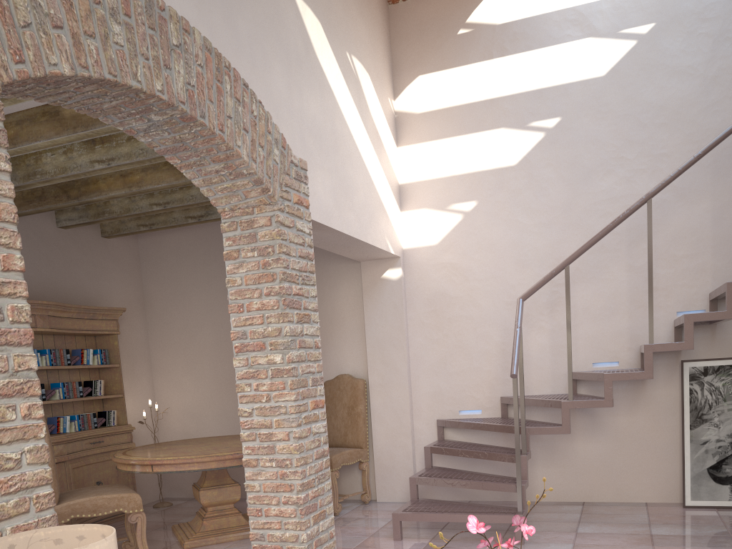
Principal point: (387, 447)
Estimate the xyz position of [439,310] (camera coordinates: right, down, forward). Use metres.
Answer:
(0.47, -1.23, 5.82)

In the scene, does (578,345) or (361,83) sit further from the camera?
(578,345)

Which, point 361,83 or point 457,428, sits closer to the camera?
point 361,83

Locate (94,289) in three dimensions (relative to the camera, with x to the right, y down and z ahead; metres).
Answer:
(-2.82, -1.52, 6.22)

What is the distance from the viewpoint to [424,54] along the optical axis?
556cm

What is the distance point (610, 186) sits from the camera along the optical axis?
205 inches

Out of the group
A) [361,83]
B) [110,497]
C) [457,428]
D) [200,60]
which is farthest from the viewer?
[457,428]

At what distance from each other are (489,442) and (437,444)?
1.73 ft

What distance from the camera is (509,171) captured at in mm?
5459

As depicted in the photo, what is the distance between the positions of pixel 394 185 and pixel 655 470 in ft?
10.9

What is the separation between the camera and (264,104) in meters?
3.60

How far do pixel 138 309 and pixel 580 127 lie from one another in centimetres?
459

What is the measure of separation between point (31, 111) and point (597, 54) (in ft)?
13.6

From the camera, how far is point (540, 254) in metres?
5.47

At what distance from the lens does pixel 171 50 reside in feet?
9.31

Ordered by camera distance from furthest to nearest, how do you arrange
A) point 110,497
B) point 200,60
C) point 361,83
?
point 361,83 → point 110,497 → point 200,60

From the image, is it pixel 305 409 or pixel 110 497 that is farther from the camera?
pixel 110 497

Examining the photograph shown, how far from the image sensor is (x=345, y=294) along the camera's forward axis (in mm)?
6105

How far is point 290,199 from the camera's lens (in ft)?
12.6

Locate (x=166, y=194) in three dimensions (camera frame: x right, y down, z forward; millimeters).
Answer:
(-1844, -2109, 5389)

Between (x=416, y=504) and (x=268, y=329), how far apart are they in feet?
6.15

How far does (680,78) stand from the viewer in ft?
16.2

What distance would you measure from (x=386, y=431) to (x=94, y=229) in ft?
11.2
